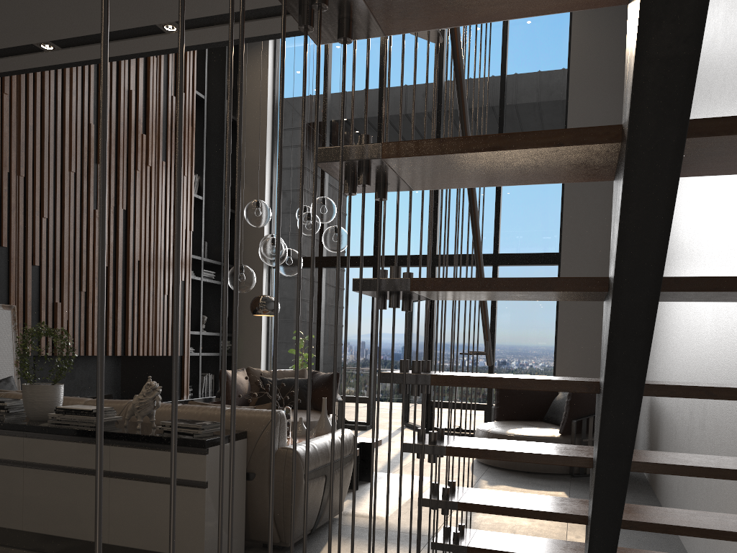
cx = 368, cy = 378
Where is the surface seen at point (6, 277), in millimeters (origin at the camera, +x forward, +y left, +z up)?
(5576, 3201, 898)

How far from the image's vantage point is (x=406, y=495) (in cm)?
504

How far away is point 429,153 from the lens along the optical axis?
1.14 m

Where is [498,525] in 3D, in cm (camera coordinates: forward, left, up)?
(427, -88, -100)

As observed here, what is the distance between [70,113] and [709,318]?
5943 millimetres

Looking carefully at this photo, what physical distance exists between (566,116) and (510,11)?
26.3 feet

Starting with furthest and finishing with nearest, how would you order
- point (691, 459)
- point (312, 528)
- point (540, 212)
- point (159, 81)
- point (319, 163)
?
1. point (540, 212)
2. point (159, 81)
3. point (312, 528)
4. point (691, 459)
5. point (319, 163)

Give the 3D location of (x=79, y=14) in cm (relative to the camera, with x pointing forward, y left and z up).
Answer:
(287, 131, 166)

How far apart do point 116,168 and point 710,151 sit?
6.89m

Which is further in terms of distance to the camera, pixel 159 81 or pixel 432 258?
pixel 432 258

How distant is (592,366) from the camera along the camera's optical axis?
804 centimetres

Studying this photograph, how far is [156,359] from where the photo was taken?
785 centimetres

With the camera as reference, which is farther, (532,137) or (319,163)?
(319,163)

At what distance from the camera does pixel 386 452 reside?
7.18 m

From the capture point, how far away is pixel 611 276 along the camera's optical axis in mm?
1165

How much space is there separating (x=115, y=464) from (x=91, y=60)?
2134 millimetres

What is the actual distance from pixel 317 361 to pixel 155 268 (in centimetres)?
282

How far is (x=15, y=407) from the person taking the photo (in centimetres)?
370

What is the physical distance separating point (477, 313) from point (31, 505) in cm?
648

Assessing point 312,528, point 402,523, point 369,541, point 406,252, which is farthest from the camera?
point 406,252

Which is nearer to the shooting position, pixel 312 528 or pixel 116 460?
pixel 116 460

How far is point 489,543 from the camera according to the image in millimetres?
2403

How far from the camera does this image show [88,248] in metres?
6.46
